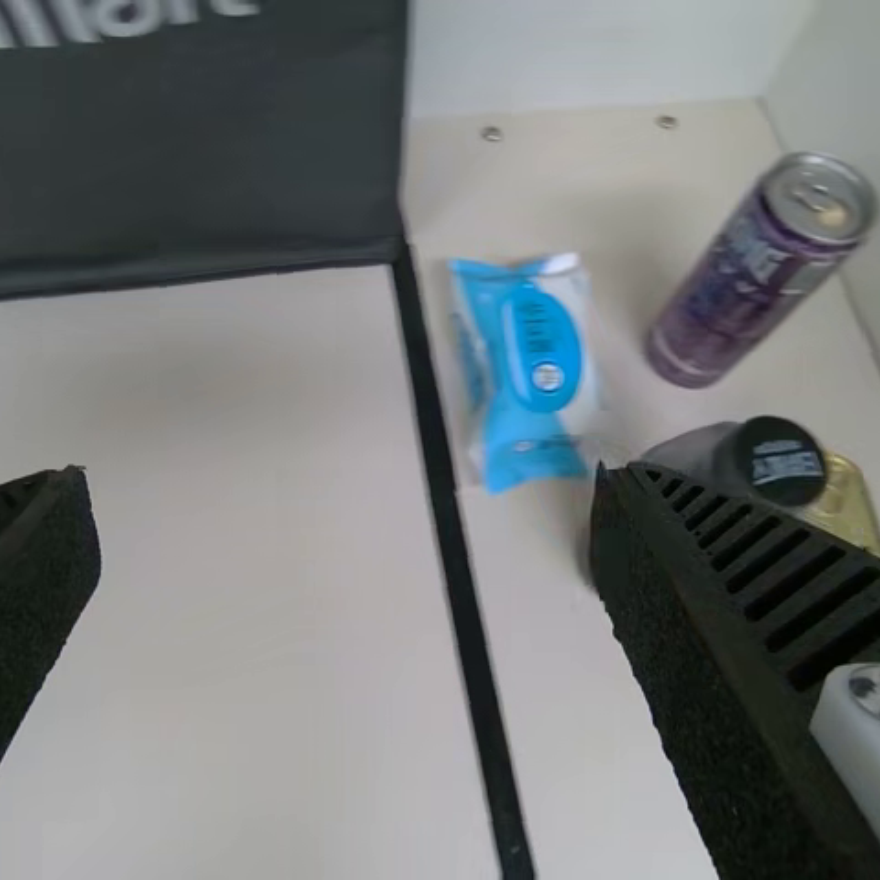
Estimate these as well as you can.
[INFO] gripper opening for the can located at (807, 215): 55 millimeters
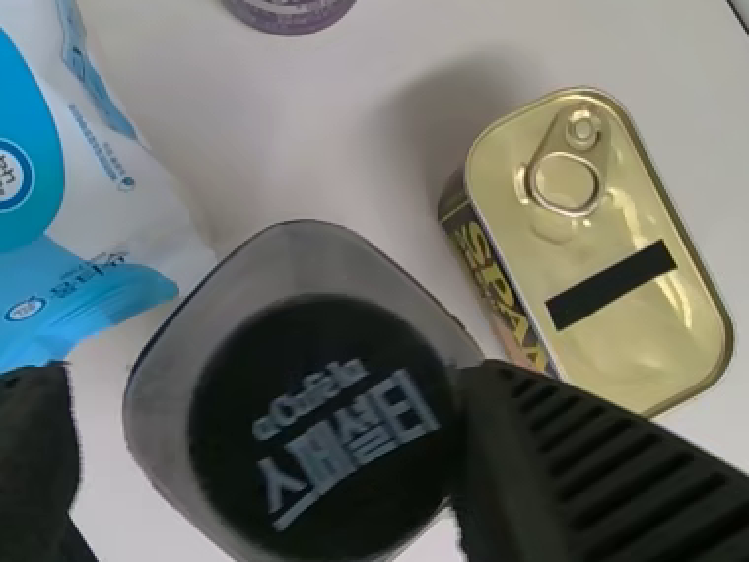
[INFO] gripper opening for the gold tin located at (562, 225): 64 millimeters
